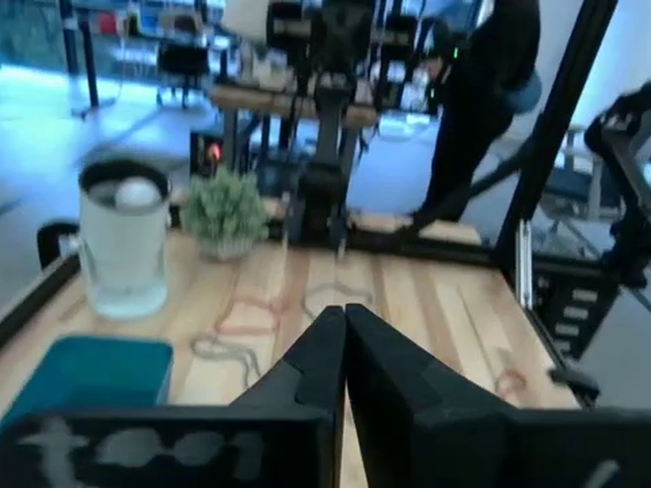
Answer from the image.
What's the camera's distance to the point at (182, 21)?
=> ~430.2 cm
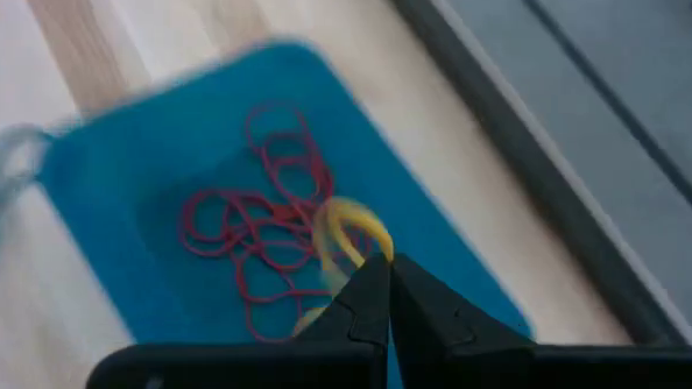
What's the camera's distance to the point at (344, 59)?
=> ~26.7 cm
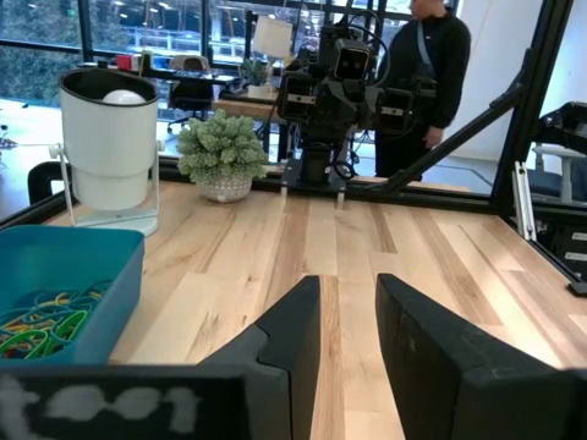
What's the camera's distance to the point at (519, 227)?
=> ~66.9 cm
